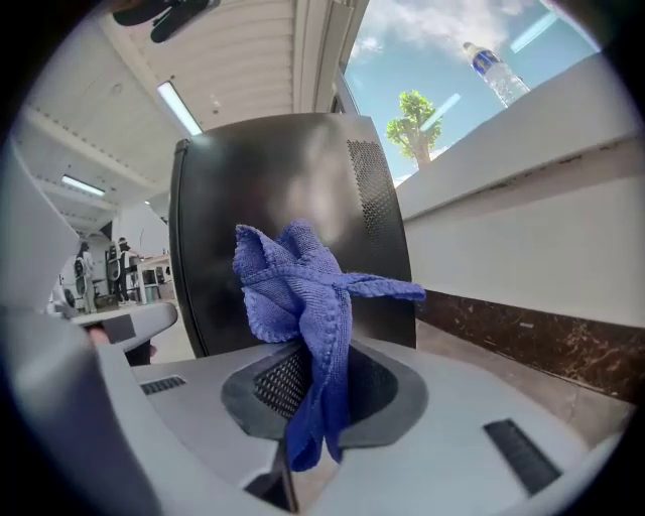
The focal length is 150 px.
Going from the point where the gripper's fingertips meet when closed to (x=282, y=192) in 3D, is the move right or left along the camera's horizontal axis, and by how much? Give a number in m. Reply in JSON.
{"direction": "left", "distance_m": 0.056}

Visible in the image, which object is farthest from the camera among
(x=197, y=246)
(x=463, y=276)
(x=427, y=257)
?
(x=427, y=257)

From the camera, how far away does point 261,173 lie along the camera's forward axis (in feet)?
0.64

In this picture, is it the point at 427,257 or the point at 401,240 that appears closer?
the point at 401,240

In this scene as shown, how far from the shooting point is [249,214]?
193 millimetres

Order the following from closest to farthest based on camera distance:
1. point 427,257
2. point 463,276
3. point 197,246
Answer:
point 197,246 → point 463,276 → point 427,257

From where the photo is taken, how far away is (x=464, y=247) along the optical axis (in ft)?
0.82

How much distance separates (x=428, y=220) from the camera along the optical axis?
33.6 cm

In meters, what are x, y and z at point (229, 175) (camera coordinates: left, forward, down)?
(0.146, 0.187, -0.124)

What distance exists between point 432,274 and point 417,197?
0.661ft

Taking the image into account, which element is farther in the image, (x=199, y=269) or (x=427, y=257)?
(x=427, y=257)

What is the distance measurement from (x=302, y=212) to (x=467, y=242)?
31.8 centimetres

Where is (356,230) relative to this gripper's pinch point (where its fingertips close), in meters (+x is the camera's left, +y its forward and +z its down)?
(-0.049, 0.108, -0.095)

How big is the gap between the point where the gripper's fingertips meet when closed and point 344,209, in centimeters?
16.7

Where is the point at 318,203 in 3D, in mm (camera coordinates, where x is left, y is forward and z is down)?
(11, 207, -80)

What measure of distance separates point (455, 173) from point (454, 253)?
16.6 centimetres

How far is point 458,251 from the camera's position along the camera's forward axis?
26.5 centimetres

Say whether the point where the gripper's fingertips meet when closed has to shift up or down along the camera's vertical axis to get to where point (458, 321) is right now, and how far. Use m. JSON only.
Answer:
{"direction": "down", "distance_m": 0.092}

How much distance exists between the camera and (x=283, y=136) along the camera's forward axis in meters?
0.20

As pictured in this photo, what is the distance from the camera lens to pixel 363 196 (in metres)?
0.22

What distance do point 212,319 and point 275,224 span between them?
17.0 cm

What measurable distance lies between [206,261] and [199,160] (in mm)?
167

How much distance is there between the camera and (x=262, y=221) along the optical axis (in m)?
0.20

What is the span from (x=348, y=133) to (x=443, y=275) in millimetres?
366

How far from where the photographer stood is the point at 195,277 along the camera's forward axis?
0.583 feet

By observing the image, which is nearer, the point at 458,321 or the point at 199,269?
the point at 199,269

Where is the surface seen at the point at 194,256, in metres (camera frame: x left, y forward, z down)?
(0.192, 0.178, -0.004)
